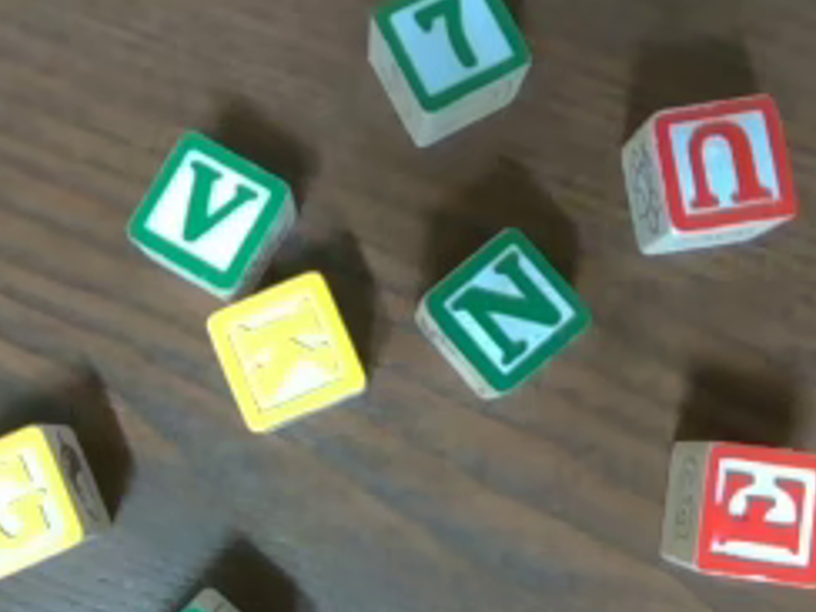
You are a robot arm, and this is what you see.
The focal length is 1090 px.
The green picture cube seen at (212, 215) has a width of 33 millimetres.
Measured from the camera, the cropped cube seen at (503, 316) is 255 millimetres away.
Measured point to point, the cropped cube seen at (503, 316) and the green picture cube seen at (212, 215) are 73 millimetres apart.
